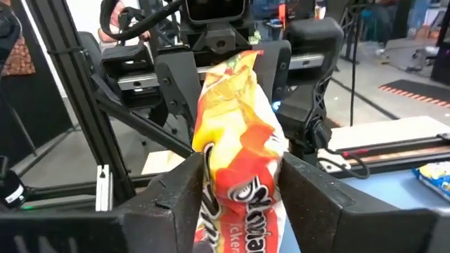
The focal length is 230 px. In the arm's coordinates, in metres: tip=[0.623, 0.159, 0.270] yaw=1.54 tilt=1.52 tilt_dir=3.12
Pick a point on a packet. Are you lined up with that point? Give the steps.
Packet: pixel (235, 133)
Spot straight below the gripper: (245, 163)
Offset right in the image ≈ -0.003 m
Offset up in the image ≈ -0.007 m (measured parallel to the ground, though from here the point appears above the landing spot)
Image right, in the arm's axes = (cos(yaw), sin(yaw)) = (cos(1.54), sin(1.54)) = (0.031, 1.000)
Image up, in the arm's axes = (-sin(yaw), cos(yaw)) = (-1.000, 0.031)
Move = offset right × image right + offset up × image up = -0.003 × (0.031, 1.000) + (-0.007) × (-1.000, 0.031) = (0.007, -0.003) m
New position = tip + move = (0.623, 0.159) + (0.007, -0.003) = (0.630, 0.156) m
Length of the move = √(0.007² + (-0.003)²) = 0.008 m
Lined up (within 0.02 m)? 0.008 < 0.02, so yes
